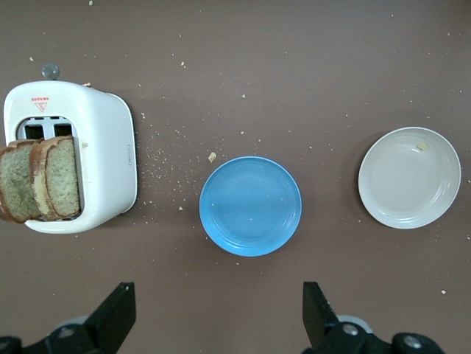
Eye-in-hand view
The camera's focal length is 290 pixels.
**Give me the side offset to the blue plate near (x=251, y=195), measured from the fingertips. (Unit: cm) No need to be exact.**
Right 4 cm.

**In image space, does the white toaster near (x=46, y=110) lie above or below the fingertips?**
Above.

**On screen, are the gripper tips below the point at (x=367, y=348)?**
No.

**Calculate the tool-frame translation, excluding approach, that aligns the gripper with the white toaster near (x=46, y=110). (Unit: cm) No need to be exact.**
Left 26 cm / up 14 cm.

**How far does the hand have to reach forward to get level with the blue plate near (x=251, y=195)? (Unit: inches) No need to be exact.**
About 16 in.

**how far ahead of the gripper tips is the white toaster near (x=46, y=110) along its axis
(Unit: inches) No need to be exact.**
About 10 in.

